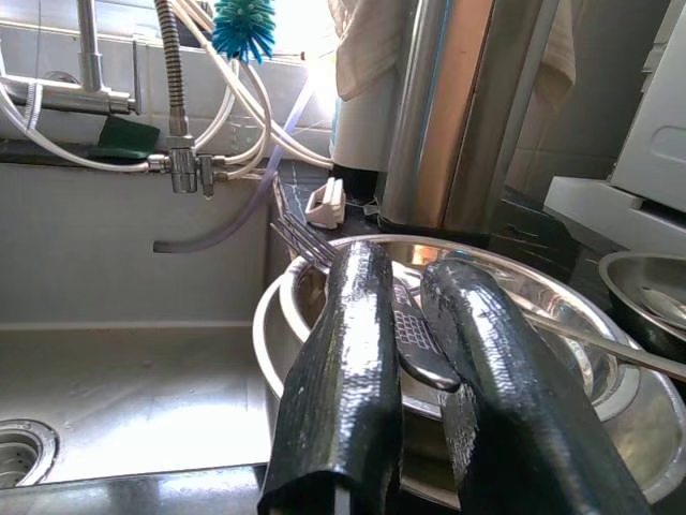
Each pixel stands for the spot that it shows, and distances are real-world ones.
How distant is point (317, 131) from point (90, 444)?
0.448m

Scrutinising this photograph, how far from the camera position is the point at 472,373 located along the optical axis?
0.063m

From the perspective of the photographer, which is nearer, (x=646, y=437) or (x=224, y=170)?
(x=646, y=437)

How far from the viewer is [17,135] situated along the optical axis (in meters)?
0.501

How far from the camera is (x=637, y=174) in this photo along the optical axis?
514 millimetres

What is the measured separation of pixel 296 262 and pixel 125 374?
0.412m

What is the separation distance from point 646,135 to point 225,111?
505 mm

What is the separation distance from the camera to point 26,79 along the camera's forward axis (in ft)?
1.510

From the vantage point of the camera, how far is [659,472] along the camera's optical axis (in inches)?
5.25

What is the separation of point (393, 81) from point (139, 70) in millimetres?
299

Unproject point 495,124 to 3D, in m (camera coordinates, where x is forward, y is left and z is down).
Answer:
(0.369, -0.129, -0.109)

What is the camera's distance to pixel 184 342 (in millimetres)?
590

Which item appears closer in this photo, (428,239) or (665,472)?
(665,472)

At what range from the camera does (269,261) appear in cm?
57.2

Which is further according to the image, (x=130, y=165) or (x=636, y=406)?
(x=130, y=165)

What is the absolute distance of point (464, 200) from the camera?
39.3cm

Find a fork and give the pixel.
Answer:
[303,238]

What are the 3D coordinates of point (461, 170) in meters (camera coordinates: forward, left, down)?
(0.382, -0.103, -0.073)

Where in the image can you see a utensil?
(420, 347)
